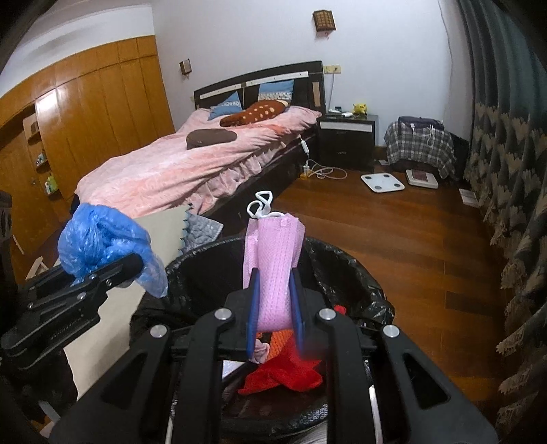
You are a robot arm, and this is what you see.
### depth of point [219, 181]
106.6 centimeters

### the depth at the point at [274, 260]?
12.8 centimeters

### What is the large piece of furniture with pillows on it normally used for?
It is normally used for sleeping or resting.

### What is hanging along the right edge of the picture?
It is a long, dark patterned curtain.

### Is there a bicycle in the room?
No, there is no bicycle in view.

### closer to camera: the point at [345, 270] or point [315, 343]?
Point [315, 343]

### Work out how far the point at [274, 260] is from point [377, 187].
154.3 centimeters

